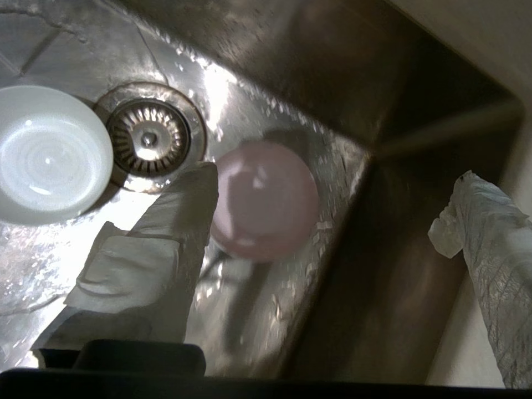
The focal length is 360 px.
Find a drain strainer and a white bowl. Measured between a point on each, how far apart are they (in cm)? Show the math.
Drain strainer: pixel (156, 126), depth ≈ 38.0 cm
White bowl: pixel (27, 143), depth ≈ 33.9 cm
Offset across the image ≈ 11.0 cm
Depth offset = 38.0 - 33.9 = 4.1 cm
Straight-line distance = sqrt(offset across the image^2 + depth offset^2) = sqrt(11.0^2 + 4.1^2) = 11.7 cm
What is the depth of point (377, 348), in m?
0.297
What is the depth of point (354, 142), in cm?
43.9
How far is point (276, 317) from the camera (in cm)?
40.5
